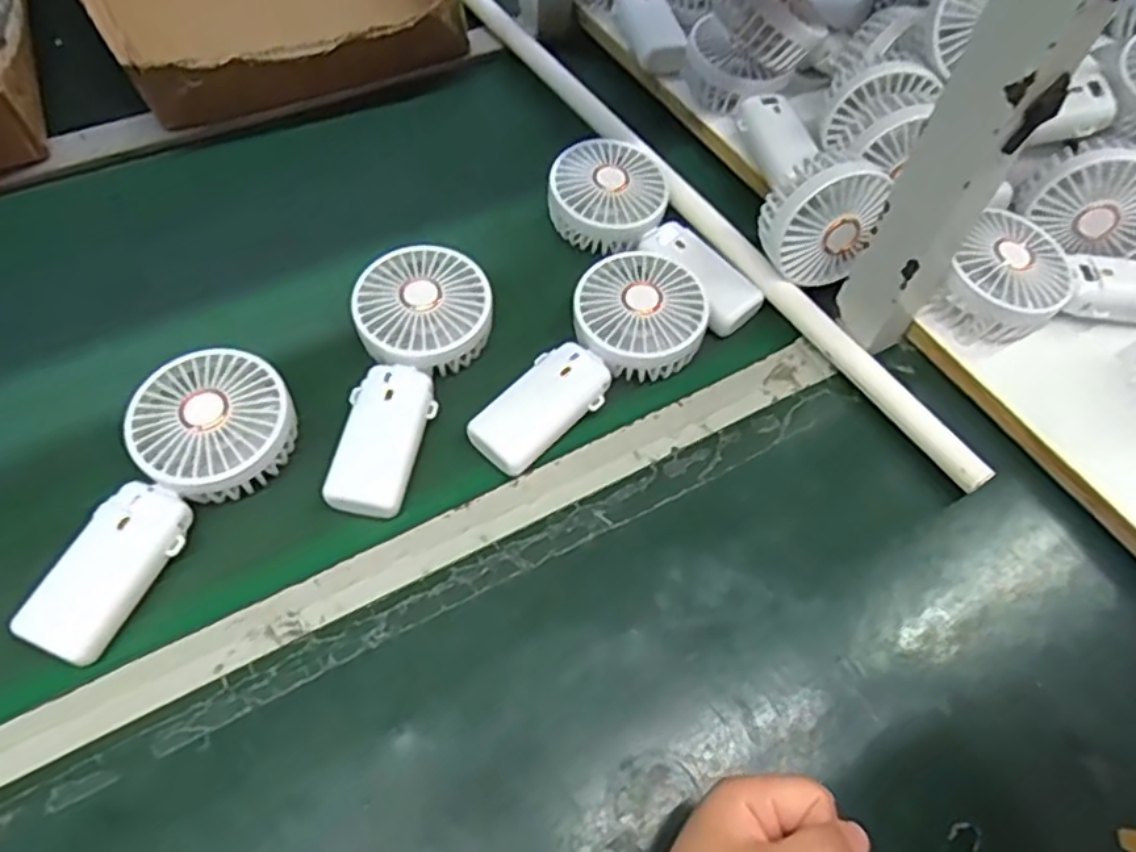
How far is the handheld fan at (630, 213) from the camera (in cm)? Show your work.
Edge pixels: (570, 146), (725, 336)
Physical span ≈ 18.0 cm
Apparent span = sqrt((725 - 570)^2 + (336 - 146)^2) = 245 px
Focal length ≈ 780 px
Distance = focal length * physical span / apparent span = 780 * 18.0 / 245 = 57.3 cm
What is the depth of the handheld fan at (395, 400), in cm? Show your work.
Edge pixels: (430, 244), (388, 519)
Physical span ≈ 17.5 cm
Apparent span = sqrt((430 - 388)^2 + (519 - 244)^2) = 278 px
Distance = focal length * physical span / apparent span = 780 * 17.5 / 278 = 49.1 cm
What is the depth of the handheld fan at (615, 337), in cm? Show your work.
Edge pixels: (676, 260), (511, 477)
Physical span ≈ 17.8 cm
Apparent span = sqrt((676 - 511)^2 + (477 - 260)^2) = 273 px
Distance = focal length * physical span / apparent span = 780 * 17.8 / 273 = 50.9 cm
